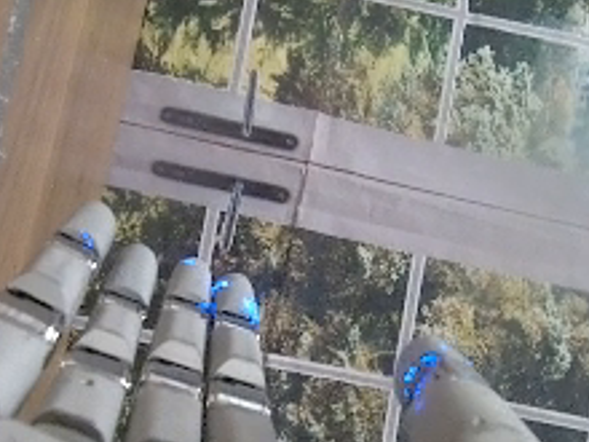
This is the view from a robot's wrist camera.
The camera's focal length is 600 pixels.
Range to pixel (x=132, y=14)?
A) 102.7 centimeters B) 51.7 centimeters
B) 51.7 centimeters
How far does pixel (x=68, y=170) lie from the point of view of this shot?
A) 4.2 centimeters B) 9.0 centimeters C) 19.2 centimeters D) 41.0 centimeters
D) 41.0 centimeters
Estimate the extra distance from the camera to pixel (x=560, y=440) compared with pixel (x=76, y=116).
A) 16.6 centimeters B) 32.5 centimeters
A) 16.6 centimeters
